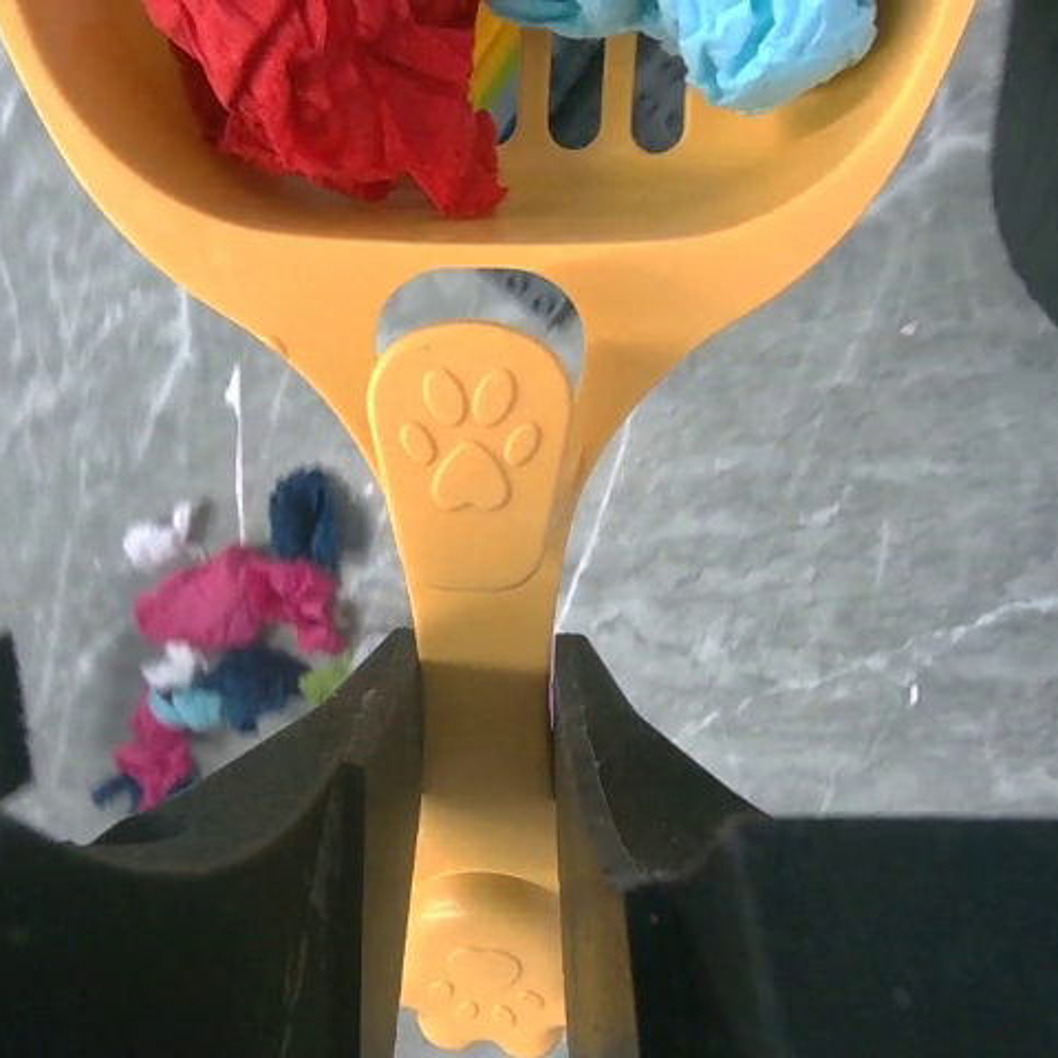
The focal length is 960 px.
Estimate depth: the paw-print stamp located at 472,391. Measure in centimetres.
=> It's about 10.5 centimetres away.
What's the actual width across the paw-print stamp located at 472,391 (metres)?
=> Looks like 0.021 metres.
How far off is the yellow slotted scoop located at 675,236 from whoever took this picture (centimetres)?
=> The depth is 10.3 centimetres.
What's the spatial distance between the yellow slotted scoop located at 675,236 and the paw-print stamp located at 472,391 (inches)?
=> Around 1.1 inches.
